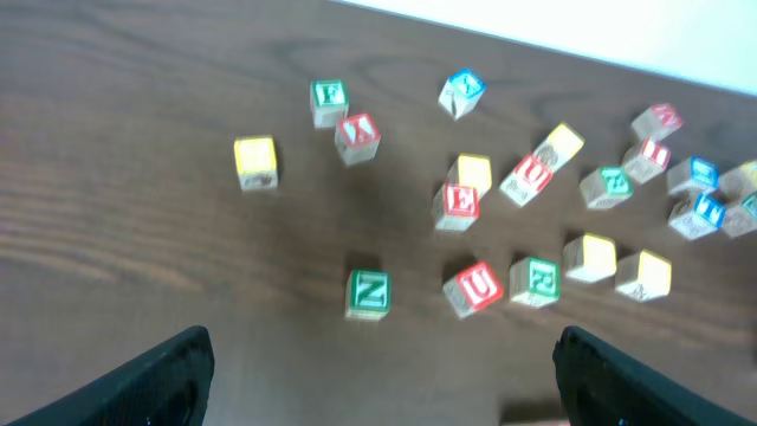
range to the green-printed cube near 369,283 (cm) = 27.9
gripper opening for the green-printed cube near 369,283 (cm) = 3.1
dist the green-printed cube near 369,283 to the yellow cube near 468,173 (cm) = 13.4
